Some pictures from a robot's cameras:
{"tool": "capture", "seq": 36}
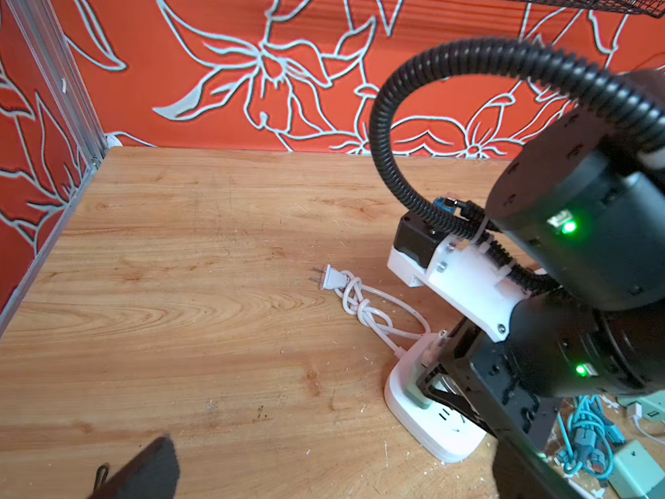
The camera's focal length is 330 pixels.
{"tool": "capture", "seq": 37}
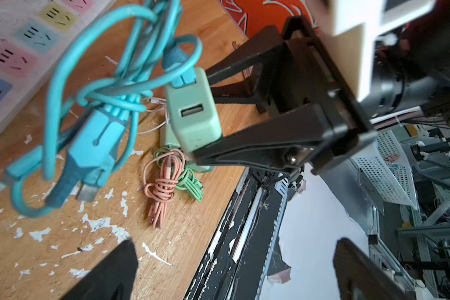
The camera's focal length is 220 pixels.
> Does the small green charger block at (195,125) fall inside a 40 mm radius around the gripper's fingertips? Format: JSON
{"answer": false}
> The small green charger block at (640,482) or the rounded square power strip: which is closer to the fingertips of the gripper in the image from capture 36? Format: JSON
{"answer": "rounded square power strip"}
